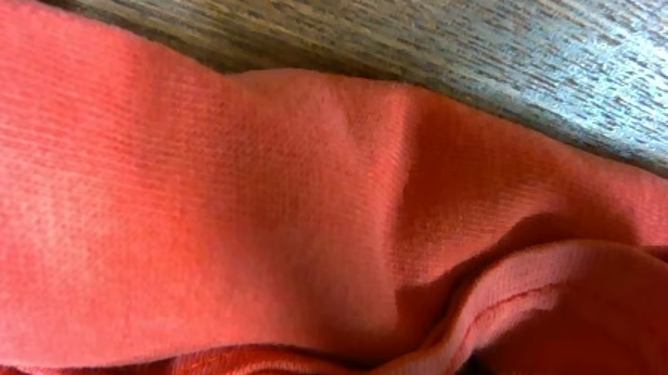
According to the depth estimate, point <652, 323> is 0.087 meters from the camera.
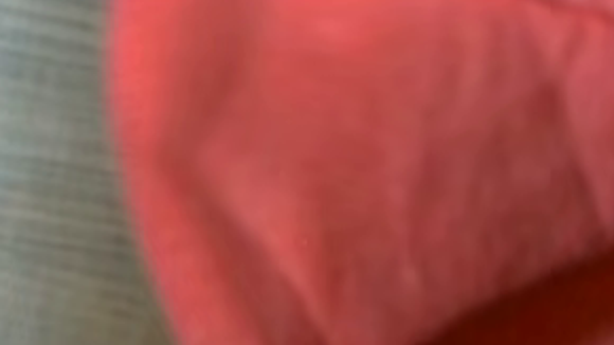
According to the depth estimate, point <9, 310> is 0.091 meters from the camera.
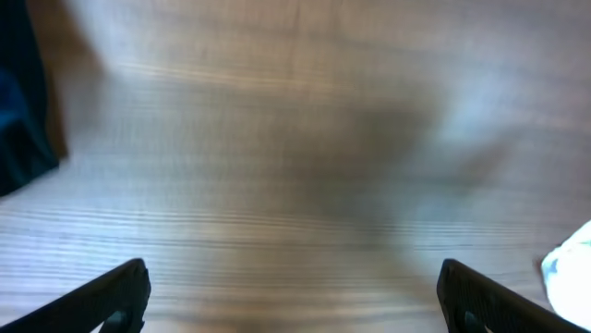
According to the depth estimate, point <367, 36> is 0.277 meters from the camera.
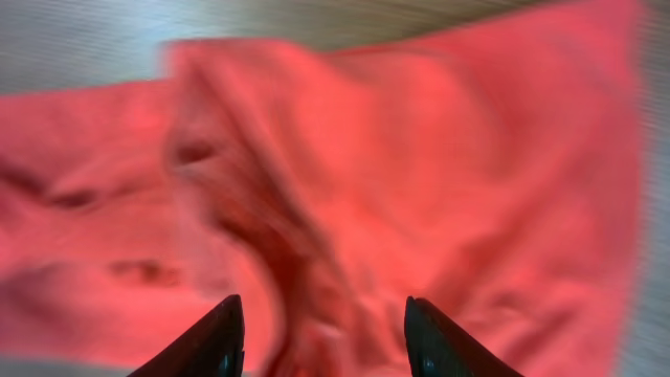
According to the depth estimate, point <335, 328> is 0.175 meters from the camera.
